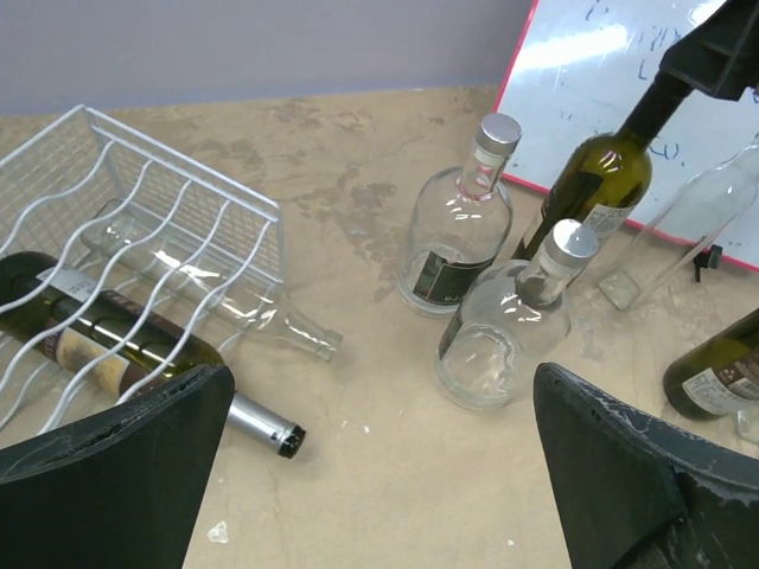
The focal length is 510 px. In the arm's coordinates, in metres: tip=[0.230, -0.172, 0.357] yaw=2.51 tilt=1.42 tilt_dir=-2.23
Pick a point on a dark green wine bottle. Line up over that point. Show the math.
Dark green wine bottle: at (599, 189)
Going straight down, the gripper lands at: (320, 540)
Error right in the image ≈ 0.211 m
Error up in the image ≈ 0.261 m
Image right, in the arm's axes = (cos(yaw), sin(yaw)) = (cos(2.51), sin(2.51)) = (-0.807, 0.590)
Image up, in the arm's axes = (-sin(yaw), cos(yaw)) = (-0.590, -0.807)
Move = error right × image right + error up × image up = 0.211 × (-0.807, 0.590) + 0.261 × (-0.590, -0.807) = (-0.324, -0.086) m
Target = tip + move = (0.230, -0.172) + (-0.324, -0.086) = (-0.094, -0.258) m
Distance to move = √((-0.324)² + (-0.086)²) = 0.335 m
Lined up already (within 0.02 m)? 0.335 ≥ 0.02, so no
